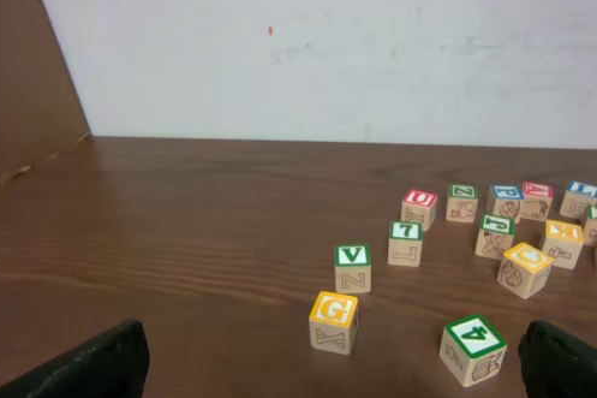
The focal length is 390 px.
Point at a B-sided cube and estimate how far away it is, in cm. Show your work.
Location: (473, 346)
Edge pixels: (451, 323), (492, 375)
Apparent size = √((492 - 451)² + (375 - 323)²) = 66 px
Actual size ≈ 4.3 cm
Distance from the camera = focal length × actual size / apparent size = 390 × 4.3 / 66 = 25.4 cm
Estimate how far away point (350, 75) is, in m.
0.577
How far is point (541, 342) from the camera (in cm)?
8.4
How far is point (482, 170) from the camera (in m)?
0.525
